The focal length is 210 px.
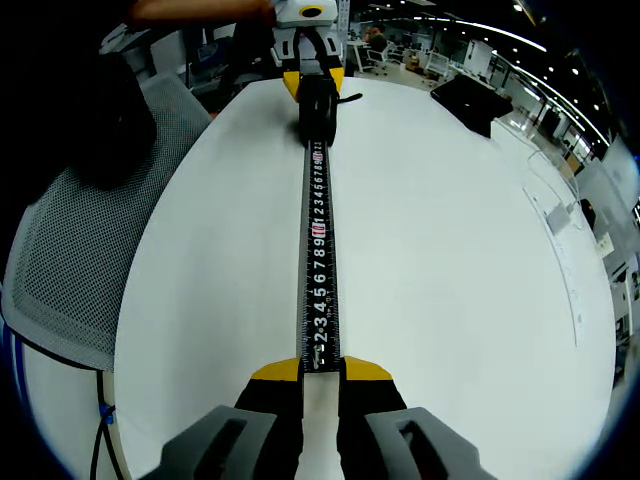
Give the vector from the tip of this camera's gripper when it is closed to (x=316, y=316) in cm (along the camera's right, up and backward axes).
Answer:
(-0.8, 2.2, -0.6)

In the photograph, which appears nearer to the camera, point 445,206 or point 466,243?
point 466,243

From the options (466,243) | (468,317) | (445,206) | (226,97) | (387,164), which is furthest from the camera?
(226,97)

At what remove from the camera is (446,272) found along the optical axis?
0.16m

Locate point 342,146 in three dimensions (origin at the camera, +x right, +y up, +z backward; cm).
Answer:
(2.6, 13.6, -24.1)

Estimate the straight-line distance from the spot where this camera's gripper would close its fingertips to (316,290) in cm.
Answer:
4.1

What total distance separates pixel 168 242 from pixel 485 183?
41.0 centimetres

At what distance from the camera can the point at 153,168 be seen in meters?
0.22

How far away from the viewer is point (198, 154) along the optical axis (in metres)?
0.24

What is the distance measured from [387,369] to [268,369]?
0.282 ft

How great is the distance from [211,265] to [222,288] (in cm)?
2.4

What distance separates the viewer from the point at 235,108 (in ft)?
1.06

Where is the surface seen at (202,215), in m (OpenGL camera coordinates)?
(-0.119, 0.039, -0.184)

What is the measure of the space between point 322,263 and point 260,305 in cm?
5.5

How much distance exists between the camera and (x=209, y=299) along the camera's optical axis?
14.6 centimetres

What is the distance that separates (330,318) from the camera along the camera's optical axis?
13.1cm

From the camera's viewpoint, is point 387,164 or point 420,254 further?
point 387,164

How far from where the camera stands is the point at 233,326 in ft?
0.45

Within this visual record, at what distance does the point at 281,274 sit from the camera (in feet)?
0.52

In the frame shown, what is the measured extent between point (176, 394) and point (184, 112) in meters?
0.41

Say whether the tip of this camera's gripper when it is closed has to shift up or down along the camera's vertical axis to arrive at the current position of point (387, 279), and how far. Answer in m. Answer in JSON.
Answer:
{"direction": "up", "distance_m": 0.042}

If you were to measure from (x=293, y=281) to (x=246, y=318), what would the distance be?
45 millimetres

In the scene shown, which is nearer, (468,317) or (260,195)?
(468,317)

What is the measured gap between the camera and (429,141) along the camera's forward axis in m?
0.27

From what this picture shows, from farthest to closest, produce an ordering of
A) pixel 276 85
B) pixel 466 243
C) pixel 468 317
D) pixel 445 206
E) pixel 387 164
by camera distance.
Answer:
1. pixel 276 85
2. pixel 387 164
3. pixel 445 206
4. pixel 466 243
5. pixel 468 317

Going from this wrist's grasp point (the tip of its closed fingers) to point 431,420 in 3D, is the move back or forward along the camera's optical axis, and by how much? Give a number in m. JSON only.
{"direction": "back", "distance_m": 0.081}

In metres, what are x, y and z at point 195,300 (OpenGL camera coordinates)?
(-0.100, -0.036, -0.144)
